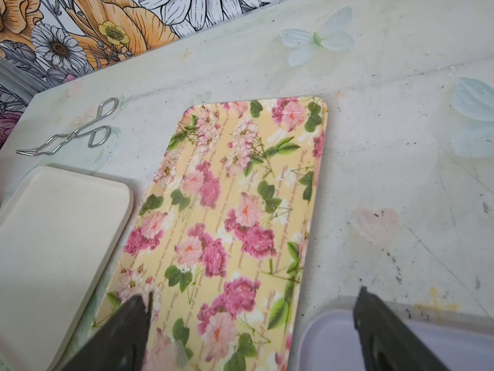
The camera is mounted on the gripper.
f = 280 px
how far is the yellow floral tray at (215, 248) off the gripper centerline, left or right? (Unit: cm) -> Looks like 4.1 centimeters left.
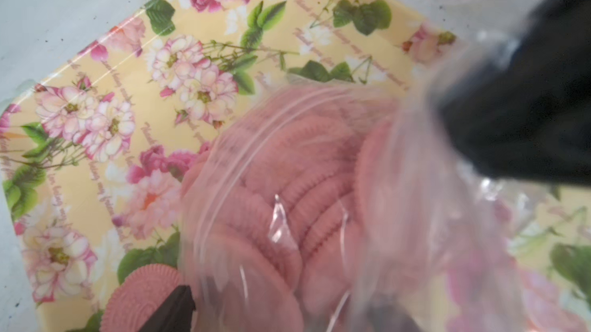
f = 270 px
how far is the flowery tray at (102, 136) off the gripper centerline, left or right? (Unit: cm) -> Looks like 10.6 centimeters left.
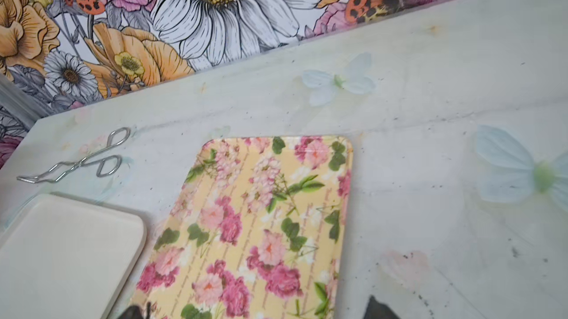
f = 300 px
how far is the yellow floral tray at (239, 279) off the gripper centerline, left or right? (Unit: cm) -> Looks like 1.9 centimeters left.
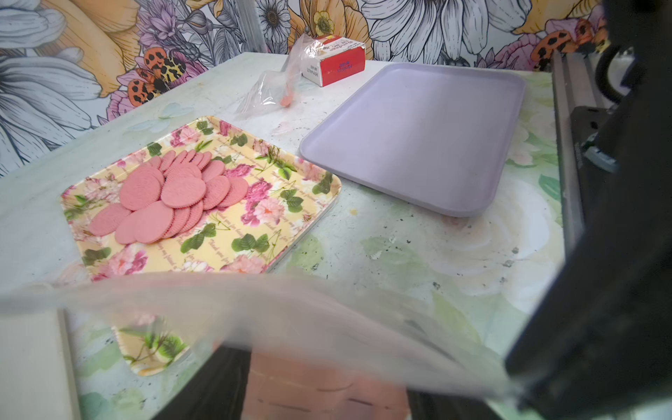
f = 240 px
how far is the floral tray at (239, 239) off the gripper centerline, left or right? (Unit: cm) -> Looks like 8.7 centimeters left.
